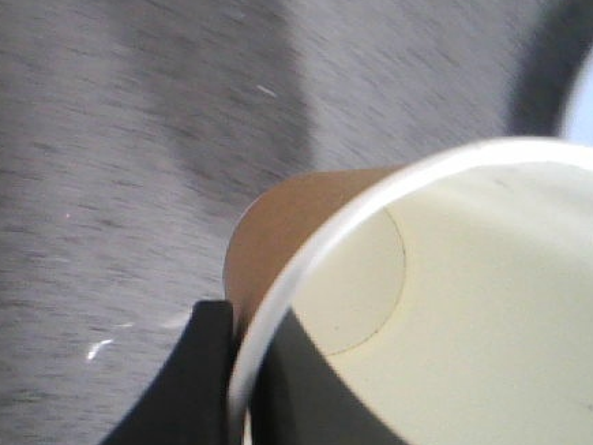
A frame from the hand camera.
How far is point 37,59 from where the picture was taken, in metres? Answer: 0.258 m
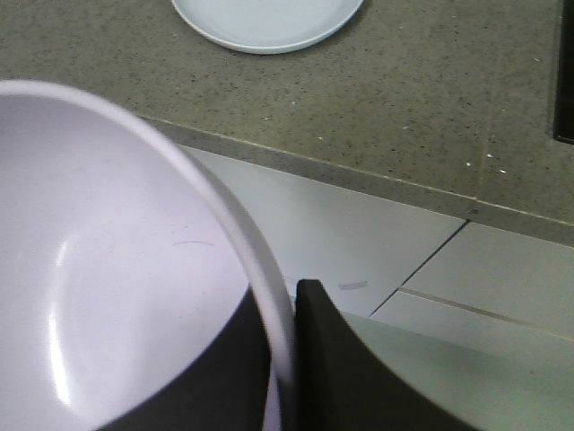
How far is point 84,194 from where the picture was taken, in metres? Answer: 0.147 m
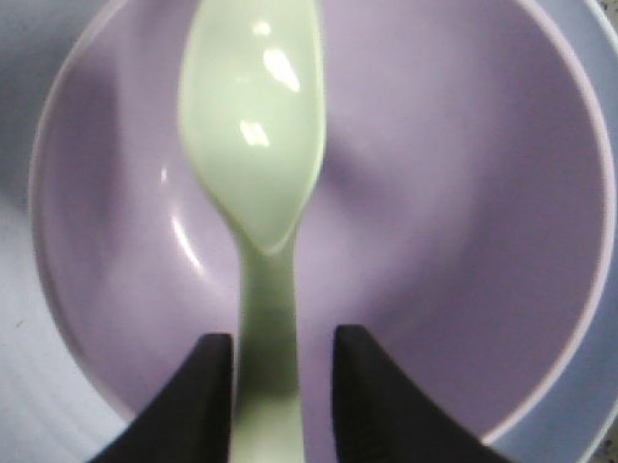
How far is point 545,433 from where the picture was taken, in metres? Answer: 0.186 m
